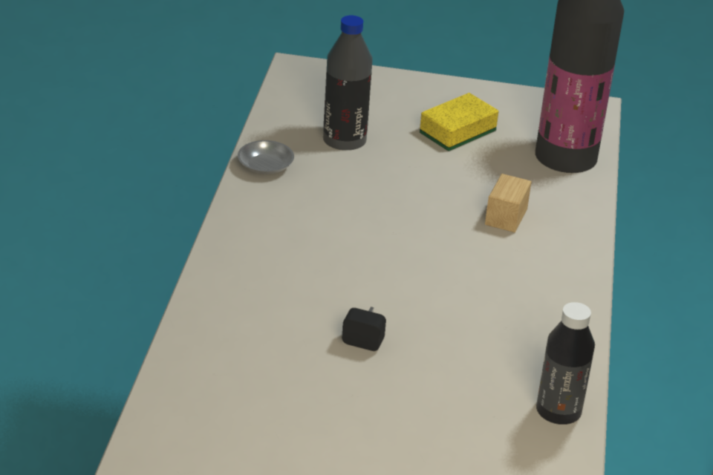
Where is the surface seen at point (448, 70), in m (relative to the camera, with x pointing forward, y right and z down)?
(3.927, 0.235, -0.428)

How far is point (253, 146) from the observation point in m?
2.10

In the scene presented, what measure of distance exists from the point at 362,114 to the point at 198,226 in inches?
50.15

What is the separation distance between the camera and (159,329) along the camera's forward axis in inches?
70.48

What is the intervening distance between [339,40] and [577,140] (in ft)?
1.15

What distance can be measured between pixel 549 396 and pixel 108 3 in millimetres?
2708

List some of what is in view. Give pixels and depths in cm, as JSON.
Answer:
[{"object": "block", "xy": [508, 202], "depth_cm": 196.6}, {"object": "sponge", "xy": [458, 122], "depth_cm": 213.6}]

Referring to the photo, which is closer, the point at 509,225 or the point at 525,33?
the point at 509,225

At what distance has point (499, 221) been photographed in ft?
6.52

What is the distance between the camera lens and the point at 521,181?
6.569 ft

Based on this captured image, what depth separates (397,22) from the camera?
4.12 m

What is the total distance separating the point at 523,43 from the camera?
406.9cm

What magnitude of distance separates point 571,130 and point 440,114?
19.1 cm

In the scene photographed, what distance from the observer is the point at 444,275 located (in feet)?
6.25

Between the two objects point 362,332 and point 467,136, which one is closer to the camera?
point 362,332

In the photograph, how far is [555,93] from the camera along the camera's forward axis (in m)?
2.05

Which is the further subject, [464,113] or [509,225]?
[464,113]

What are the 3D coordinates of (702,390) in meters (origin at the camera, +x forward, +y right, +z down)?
(2.978, 0.674, 0.297)
